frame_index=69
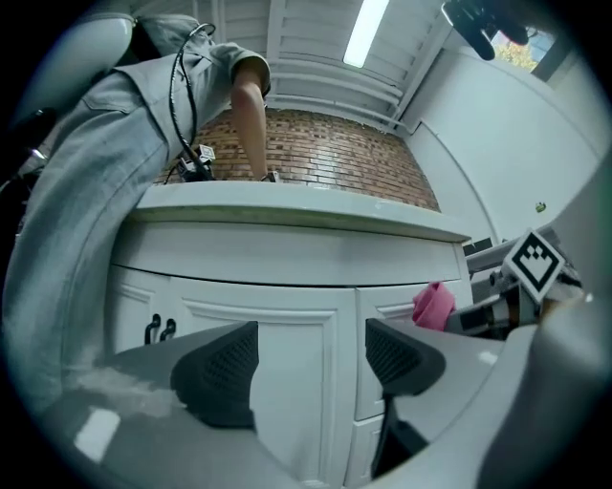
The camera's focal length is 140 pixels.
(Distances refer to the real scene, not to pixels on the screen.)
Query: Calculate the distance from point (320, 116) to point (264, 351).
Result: That's roughly 1895 mm.
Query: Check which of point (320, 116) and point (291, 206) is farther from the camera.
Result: That's point (320, 116).
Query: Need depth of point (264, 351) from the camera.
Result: 164 mm, roughly.
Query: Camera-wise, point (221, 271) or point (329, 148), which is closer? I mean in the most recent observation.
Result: Point (221, 271), I think.
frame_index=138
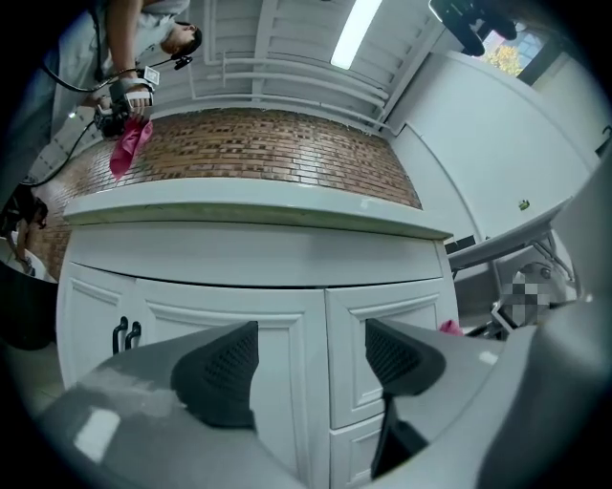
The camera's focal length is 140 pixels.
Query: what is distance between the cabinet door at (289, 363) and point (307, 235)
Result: Roughly 179 mm.
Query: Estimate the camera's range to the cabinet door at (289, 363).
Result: The cabinet door at (289, 363) sits about 153 mm away.
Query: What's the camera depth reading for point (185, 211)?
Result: Point (185, 211) sits about 164 mm away.
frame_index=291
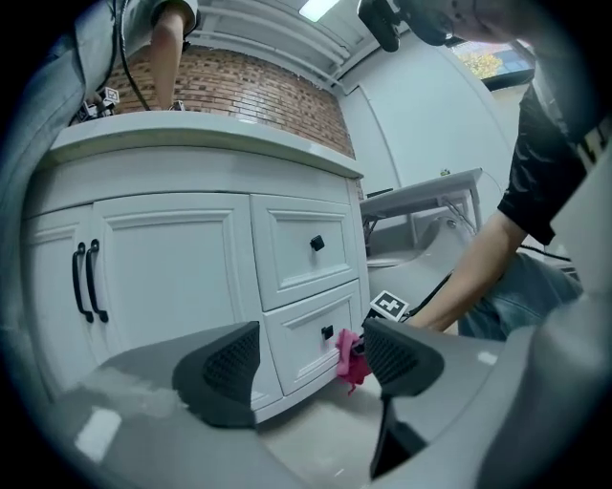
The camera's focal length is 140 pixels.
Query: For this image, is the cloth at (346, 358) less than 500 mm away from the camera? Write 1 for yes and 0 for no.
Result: 1
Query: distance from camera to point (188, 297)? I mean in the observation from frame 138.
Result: It's 150 mm away.
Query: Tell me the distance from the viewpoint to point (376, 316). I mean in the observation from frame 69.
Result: It's roughly 196 mm from the lens.
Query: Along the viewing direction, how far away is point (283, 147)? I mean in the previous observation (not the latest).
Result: I'd say 968 mm.
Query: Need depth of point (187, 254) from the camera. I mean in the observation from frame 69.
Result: It's 188 mm away.
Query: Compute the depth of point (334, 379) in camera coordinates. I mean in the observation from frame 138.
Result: 152 mm from the camera.
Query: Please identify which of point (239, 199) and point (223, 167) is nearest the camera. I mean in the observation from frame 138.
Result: Closer: point (239, 199)
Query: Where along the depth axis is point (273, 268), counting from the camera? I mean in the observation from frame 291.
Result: About 269 mm from the camera.
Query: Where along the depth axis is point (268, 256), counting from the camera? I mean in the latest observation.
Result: Approximately 263 mm.
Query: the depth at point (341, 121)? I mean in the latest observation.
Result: That's 1371 mm.
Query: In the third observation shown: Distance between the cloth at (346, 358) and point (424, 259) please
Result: That's roughly 548 mm.
